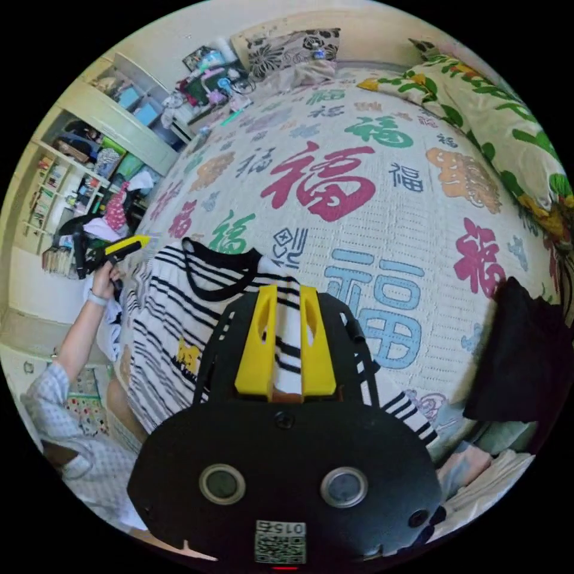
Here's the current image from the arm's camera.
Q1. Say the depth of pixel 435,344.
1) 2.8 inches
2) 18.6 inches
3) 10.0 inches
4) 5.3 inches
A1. 4) 5.3 inches

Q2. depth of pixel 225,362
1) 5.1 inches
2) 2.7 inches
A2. 2) 2.7 inches

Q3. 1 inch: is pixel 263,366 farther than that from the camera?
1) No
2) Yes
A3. 2) Yes

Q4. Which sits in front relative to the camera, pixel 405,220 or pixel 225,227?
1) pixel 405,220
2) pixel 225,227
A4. 1) pixel 405,220

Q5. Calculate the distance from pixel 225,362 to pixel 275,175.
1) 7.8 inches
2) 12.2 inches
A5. 2) 12.2 inches

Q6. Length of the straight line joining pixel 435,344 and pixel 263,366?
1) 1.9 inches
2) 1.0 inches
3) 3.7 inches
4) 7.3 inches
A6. 4) 7.3 inches

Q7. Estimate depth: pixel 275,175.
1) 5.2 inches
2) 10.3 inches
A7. 2) 10.3 inches

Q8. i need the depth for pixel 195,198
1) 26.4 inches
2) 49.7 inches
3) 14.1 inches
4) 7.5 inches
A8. 3) 14.1 inches

